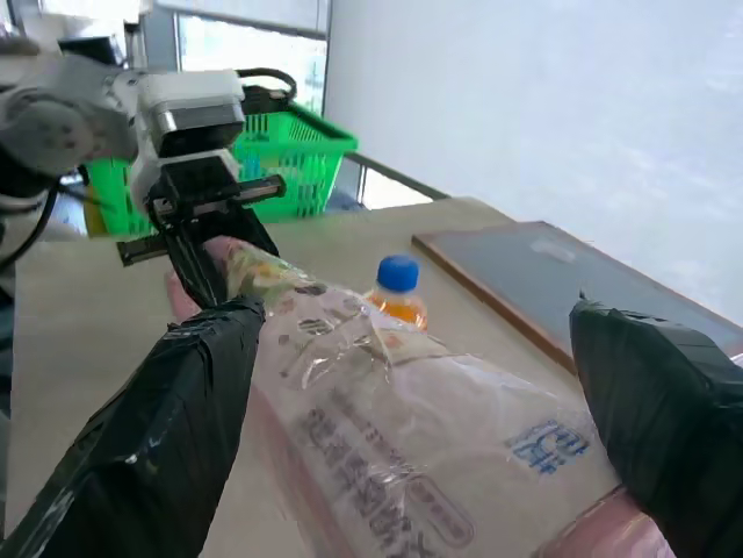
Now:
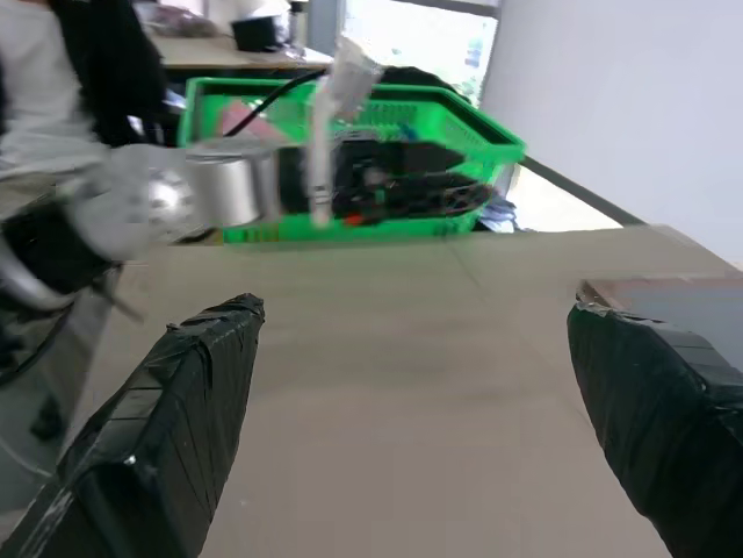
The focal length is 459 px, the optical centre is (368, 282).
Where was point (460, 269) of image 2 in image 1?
[318, 237]
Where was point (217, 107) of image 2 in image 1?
hidden
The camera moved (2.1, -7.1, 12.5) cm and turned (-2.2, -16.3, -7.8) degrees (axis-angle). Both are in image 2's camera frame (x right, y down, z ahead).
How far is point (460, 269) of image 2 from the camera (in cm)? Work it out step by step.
In image 1: (318, 237)
Lens distortion: small
With the camera's turn undone = (318, 237) rotated by (2.2, 16.3, 7.8) degrees = (457, 221)
Disparity in y = 221 - 269 = -48 px
Pixels from centre = 221 - 282 = -61 px
Depth = (focal length * move down - pixels from centre * move ahead) / disparity = (459 * (-7.1) - (-61) * 12.5) / (-48) = (-3258.9 - (-762.5)) / (-48) = -2496.4 / (-48) = 52.0 cm
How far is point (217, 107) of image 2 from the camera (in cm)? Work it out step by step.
In image 1: hidden, so can't triangulate
Estimated depth ≈ 65.4 cm
